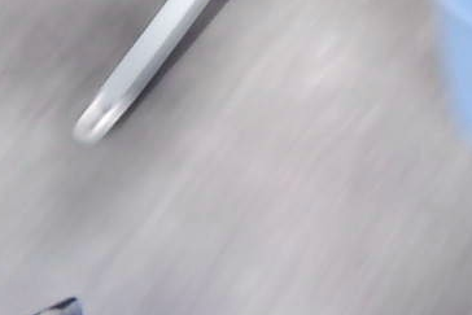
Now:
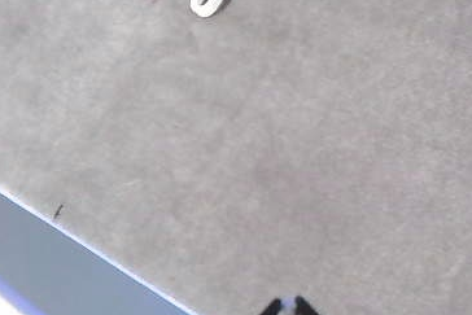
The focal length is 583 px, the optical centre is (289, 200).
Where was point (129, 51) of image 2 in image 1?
[8, 163]
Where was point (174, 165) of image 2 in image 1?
[47, 298]
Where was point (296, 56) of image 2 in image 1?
[192, 187]
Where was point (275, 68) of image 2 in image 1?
[169, 197]
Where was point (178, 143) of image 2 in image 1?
[54, 273]
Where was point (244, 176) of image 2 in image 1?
out of view
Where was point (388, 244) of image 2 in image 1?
out of view
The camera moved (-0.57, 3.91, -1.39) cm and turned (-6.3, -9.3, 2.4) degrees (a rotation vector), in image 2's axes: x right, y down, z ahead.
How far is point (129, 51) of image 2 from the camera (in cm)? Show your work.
In image 1: (8, 163)
Lens distortion: small
With the camera's turn undone = (8, 163) rotated by (6.3, 9.3, -2.4) degrees = (112, 111)
Disparity in y = 111 - 51 = 60 px
Pixels from centre = 111 - 200 = -89 px
Depth = (focal length · move down - pixels from centre · move ahead) / disparity = (583 · 3.91 - (-89) · (-1.39)) / 60 = (2279.53 - 123.71) / 60 = 2155.82 / 60 = 35.9 cm
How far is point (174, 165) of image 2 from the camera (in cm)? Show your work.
In image 1: (47, 298)
Lens distortion: small
With the camera's turn undone = (47, 298) rotated by (6.3, 9.3, -2.4) degrees = (157, 237)
Disparity in y = 237 - 165 = 72 px
Pixels from centre = 237 - 200 = 37 px
Depth = (focal length · move down - pixels from centre · move ahead) / disparity = (583 · 3.91 - 37 · (-1.39)) / 72 = (2279.53 - (-51.43)) / 72 = 2330.96 / 72 = 32.4 cm
